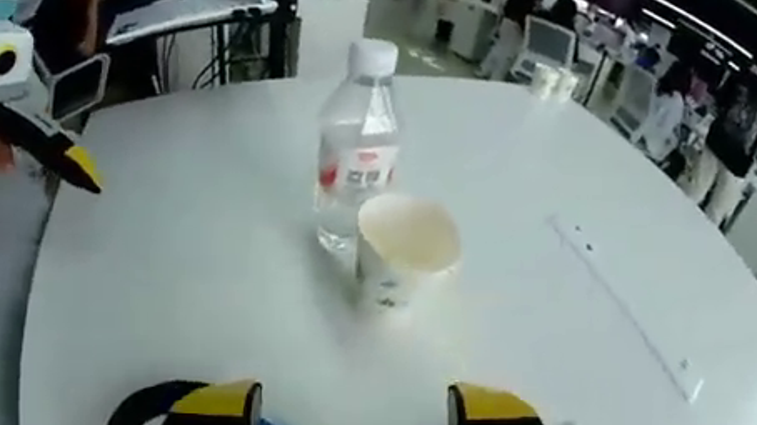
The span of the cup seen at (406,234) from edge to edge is 6 centimetres.
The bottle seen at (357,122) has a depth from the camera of 22 centimetres.
